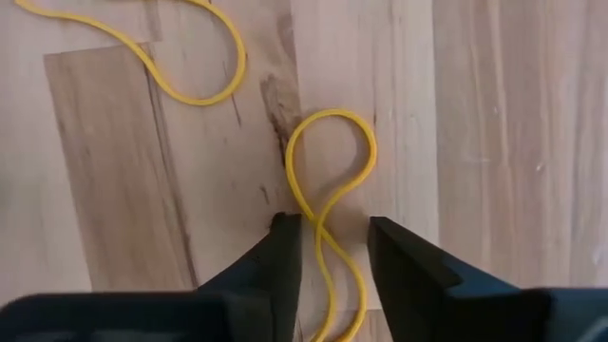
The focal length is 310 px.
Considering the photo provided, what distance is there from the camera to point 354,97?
0.297ft

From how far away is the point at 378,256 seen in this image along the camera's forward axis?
92 mm

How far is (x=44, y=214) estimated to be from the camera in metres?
0.102

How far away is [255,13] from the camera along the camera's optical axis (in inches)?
3.46

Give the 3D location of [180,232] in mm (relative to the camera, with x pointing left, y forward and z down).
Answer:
(42, 100, 20)

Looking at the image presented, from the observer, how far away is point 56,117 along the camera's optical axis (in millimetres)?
97

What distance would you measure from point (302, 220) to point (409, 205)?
0.034 meters

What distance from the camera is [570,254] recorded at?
9.5 centimetres

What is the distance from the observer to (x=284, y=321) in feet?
0.235

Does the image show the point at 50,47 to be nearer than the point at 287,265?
No

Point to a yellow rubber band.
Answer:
[328, 180]

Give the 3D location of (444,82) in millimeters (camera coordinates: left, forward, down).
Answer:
(-39, 88, -26)

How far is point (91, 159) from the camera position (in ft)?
0.324

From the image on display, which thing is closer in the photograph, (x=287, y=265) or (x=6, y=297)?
(x=287, y=265)

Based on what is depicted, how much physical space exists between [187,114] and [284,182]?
3.6 cm

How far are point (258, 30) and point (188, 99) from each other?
29 mm
